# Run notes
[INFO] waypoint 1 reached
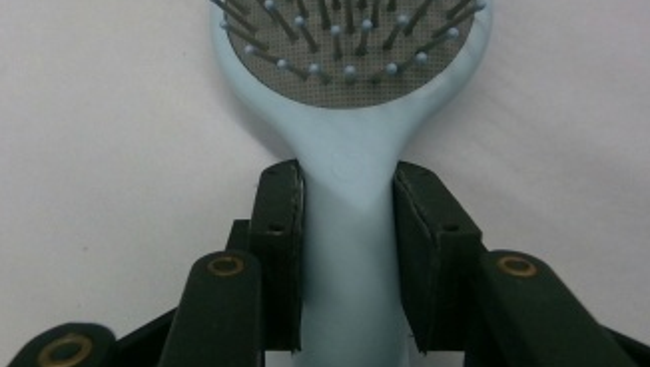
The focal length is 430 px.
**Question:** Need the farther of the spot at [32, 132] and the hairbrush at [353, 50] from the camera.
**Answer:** the spot at [32, 132]

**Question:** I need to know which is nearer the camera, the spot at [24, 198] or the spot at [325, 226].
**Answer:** the spot at [325, 226]

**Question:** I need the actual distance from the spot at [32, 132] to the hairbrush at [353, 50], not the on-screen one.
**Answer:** 3.7 inches

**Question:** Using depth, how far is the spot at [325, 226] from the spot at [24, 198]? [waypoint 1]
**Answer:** 3.5 inches

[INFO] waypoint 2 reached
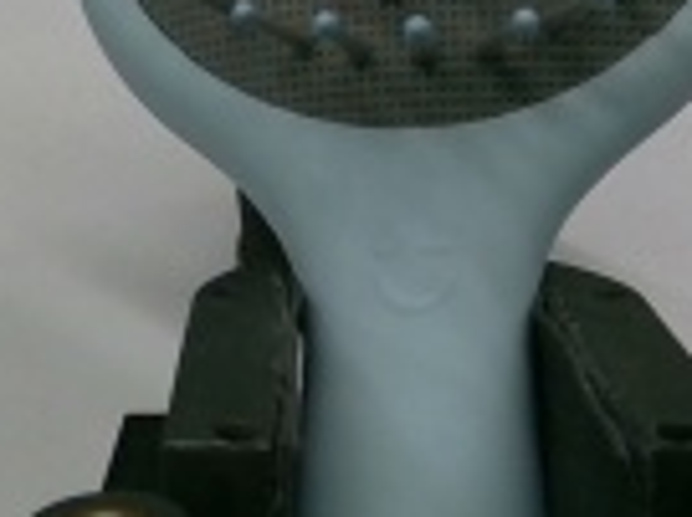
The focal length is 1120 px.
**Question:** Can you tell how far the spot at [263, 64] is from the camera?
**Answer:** 3.7 inches

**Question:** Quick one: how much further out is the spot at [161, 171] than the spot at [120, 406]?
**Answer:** 3.1 inches

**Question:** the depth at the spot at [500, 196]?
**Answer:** 3.6 inches

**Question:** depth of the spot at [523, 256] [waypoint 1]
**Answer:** 2.9 inches

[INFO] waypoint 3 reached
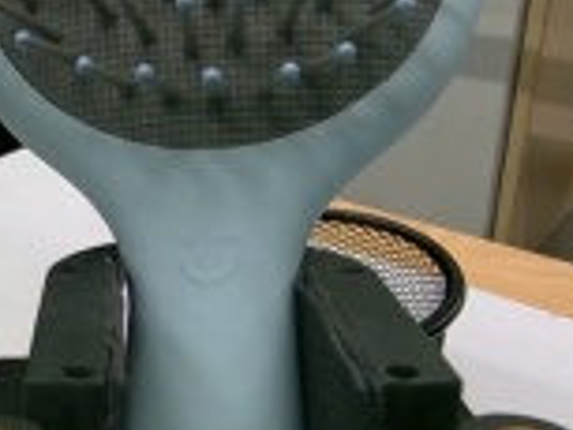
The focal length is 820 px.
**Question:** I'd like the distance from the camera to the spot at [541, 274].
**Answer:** 20.0 inches

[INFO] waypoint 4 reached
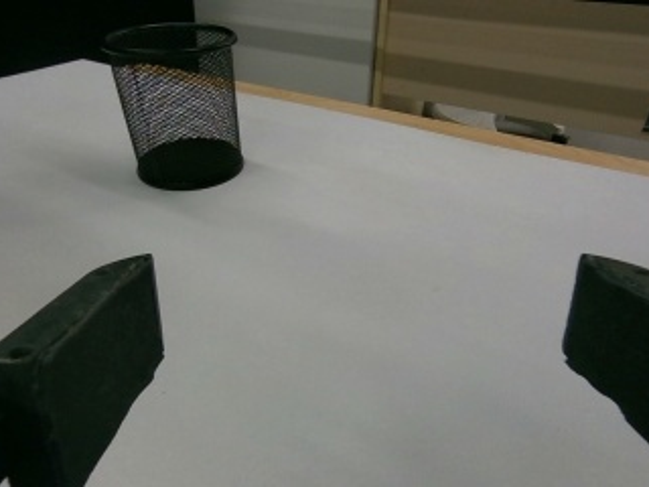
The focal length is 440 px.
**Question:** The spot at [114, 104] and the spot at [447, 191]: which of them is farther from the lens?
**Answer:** the spot at [114, 104]

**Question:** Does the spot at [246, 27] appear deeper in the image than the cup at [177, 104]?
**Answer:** yes

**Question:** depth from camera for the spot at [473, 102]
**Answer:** 55.2 inches

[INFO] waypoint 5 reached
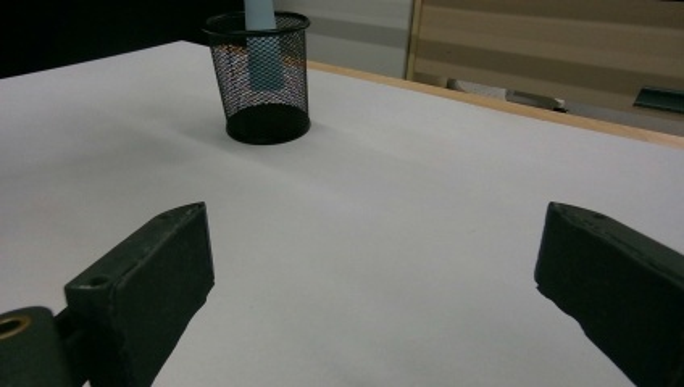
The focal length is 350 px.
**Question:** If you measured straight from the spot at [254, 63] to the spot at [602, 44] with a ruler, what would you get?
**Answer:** 50.7 inches

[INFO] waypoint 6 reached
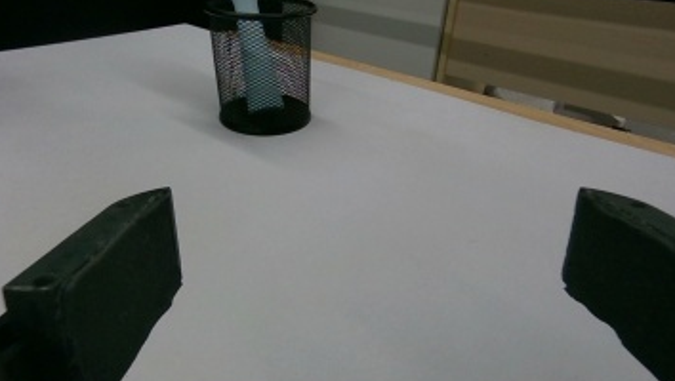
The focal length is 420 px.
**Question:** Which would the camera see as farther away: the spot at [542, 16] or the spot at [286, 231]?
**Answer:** the spot at [542, 16]

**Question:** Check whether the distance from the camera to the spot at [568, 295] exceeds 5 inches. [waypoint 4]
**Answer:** yes

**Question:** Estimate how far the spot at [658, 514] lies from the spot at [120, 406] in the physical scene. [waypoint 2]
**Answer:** 8.2 inches

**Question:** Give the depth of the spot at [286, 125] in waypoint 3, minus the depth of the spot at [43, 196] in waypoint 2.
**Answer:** -9.4 inches

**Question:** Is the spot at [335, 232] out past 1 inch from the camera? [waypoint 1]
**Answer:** yes

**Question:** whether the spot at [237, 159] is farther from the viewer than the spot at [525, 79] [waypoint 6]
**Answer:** no

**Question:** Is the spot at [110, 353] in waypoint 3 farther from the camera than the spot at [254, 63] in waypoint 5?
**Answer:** no

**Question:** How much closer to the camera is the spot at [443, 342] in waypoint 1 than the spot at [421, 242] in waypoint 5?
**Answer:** 5.6 inches

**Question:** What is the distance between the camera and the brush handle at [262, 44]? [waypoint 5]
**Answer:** 10.7 inches

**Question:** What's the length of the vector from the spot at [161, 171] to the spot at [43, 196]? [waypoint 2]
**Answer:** 1.4 inches

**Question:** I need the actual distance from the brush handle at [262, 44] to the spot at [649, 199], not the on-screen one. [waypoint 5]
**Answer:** 12.4 inches

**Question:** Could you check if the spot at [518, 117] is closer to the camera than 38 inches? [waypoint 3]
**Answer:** no

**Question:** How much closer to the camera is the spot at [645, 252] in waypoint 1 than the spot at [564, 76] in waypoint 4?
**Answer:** 44.3 inches

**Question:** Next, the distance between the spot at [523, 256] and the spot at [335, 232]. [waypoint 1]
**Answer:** 1.4 inches

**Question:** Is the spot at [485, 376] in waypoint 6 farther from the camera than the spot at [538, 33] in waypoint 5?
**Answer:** no

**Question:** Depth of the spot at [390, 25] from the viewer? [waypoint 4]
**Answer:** 54.9 inches

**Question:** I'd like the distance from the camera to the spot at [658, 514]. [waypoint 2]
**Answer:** 2.8 inches

